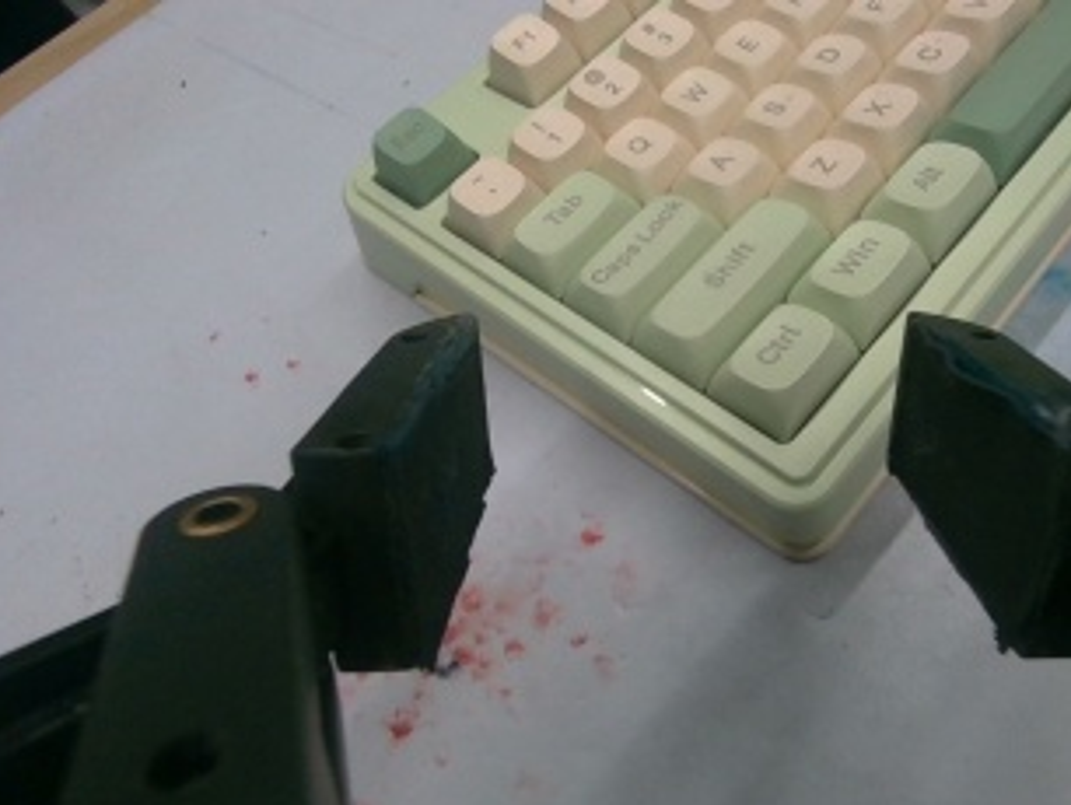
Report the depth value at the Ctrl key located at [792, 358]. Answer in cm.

13.1 cm

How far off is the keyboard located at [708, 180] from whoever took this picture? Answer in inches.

6.1 in

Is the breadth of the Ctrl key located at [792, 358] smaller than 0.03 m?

yes

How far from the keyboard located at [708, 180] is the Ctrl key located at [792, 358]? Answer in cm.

4.7 cm

